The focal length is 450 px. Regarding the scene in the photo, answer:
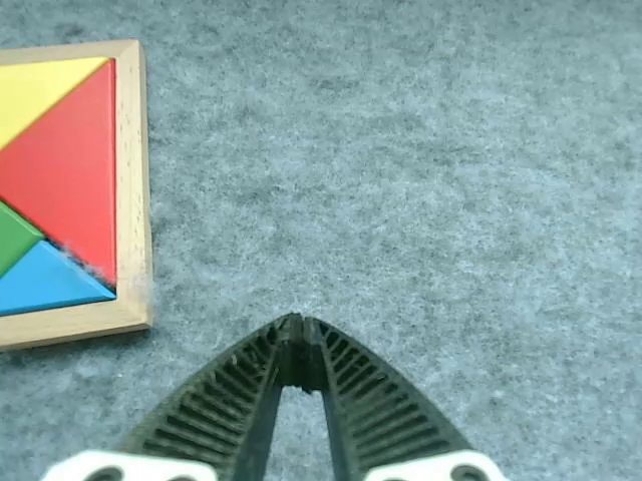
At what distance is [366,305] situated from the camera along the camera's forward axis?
162 mm

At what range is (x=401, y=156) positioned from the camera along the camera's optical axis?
186 mm

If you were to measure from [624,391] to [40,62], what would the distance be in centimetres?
25.1

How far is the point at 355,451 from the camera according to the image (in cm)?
8.0

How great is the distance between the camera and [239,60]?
199 mm

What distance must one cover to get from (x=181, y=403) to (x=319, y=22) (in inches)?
7.16

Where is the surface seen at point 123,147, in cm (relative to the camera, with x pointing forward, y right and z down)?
(16.9, -7.8, -3.5)

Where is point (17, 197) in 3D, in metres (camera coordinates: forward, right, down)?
(0.158, -0.110, -0.015)

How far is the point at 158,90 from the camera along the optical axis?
0.625 ft

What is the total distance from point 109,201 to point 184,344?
5.7 cm

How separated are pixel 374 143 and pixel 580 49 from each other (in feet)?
0.38

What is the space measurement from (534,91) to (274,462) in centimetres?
18.5

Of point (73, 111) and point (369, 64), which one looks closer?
point (73, 111)

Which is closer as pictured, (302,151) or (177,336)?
(177,336)

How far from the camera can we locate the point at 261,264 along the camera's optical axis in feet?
0.54

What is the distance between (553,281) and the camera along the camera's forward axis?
169mm

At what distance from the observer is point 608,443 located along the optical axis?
149 mm

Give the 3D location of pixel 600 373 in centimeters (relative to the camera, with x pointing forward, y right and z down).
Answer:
(15.8, 9.3, 4.6)

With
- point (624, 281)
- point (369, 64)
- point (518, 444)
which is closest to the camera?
point (518, 444)

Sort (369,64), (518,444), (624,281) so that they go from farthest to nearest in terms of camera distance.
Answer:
1. (369,64)
2. (624,281)
3. (518,444)

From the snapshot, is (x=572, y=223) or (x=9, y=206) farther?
(x=572, y=223)

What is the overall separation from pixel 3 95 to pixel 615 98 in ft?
0.84

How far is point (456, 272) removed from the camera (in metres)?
0.17
